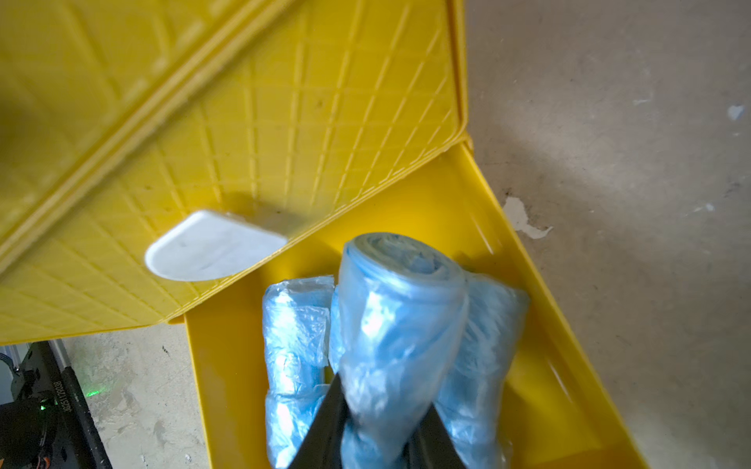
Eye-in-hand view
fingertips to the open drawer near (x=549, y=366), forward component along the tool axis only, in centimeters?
Roughly 3.6 cm
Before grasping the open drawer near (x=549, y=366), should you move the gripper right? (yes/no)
Yes
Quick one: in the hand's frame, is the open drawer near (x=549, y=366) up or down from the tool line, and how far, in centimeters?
Down: 3.6 cm
